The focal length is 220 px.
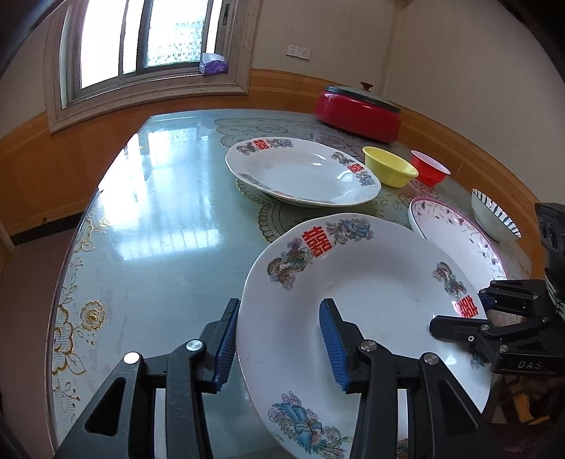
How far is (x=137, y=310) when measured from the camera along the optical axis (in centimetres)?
13.3

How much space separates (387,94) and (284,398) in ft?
6.74

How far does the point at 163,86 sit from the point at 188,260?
4.480 feet

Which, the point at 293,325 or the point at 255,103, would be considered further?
the point at 255,103

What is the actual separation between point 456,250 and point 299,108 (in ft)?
4.82

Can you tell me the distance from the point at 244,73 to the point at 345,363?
1489 mm

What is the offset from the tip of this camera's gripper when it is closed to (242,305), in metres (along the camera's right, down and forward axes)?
(-0.021, -0.004, -0.020)

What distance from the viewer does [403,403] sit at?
99 mm

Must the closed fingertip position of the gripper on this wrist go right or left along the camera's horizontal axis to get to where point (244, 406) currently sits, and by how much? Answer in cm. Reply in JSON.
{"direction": "left", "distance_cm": 2.2}

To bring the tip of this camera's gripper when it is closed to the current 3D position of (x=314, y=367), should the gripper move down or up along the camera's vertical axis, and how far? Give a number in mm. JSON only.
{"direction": "down", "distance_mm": 38}

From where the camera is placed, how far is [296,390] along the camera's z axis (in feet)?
0.31

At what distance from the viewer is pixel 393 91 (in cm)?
127.5

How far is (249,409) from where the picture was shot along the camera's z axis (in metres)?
0.10

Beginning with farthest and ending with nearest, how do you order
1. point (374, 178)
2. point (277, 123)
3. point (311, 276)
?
point (277, 123) > point (374, 178) > point (311, 276)

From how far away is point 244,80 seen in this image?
1.05 meters

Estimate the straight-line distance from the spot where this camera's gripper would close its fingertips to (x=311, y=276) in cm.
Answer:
3.2

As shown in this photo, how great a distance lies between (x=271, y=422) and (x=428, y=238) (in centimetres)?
28.3

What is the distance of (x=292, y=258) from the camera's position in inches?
5.79

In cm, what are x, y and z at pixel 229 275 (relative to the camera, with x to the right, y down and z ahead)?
(-4.3, 2.4, 17.2)

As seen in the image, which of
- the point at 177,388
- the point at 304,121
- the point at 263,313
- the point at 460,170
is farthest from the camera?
the point at 460,170

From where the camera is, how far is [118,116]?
86.9 centimetres

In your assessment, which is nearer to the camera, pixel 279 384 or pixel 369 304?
pixel 279 384

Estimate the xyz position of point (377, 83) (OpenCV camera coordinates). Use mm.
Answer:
(807, -1376, 1314)

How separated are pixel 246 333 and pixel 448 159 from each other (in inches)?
63.93

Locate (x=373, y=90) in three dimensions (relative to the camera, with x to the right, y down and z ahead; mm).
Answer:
(773, -1311, 1360)

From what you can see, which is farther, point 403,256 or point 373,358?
point 403,256

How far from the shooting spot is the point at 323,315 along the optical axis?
116 mm
